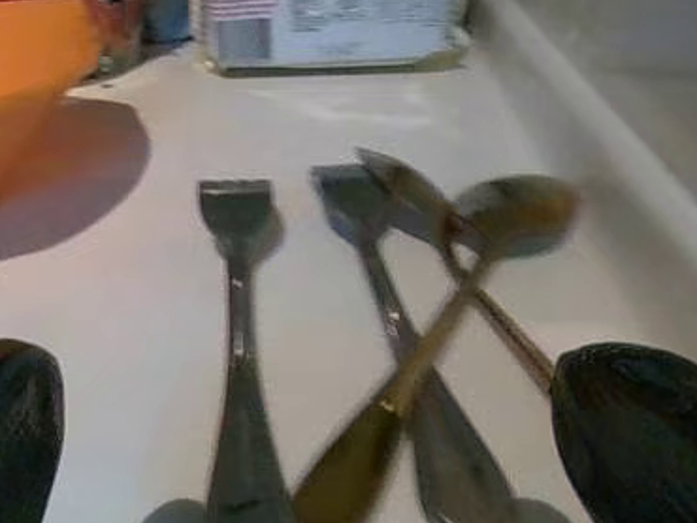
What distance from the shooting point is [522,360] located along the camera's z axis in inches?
8.32

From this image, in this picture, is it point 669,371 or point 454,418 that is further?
point 454,418

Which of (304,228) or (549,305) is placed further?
(304,228)

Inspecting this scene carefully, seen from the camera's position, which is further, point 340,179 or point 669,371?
point 340,179

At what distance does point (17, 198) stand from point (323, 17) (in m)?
0.197

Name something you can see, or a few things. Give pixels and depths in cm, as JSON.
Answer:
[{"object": "fork", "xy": [243, 377], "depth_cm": 20.1}, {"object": "brass-coloured spoon", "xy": [443, 322], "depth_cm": 22.3}]

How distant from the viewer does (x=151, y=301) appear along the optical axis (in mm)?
233

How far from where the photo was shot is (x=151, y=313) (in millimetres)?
228

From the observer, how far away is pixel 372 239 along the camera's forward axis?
264 millimetres

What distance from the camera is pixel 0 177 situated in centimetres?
27.3

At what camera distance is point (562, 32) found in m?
0.348

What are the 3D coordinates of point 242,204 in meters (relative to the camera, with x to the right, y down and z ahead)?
(-0.037, -0.020, 0.264)

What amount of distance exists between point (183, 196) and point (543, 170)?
0.141m

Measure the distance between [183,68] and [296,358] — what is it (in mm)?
280

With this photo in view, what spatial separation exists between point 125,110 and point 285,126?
0.084 metres

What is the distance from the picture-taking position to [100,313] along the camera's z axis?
0.744 feet

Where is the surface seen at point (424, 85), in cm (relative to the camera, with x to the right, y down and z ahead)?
(3.8, -9.1, 41.5)

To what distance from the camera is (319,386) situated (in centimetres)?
20.0
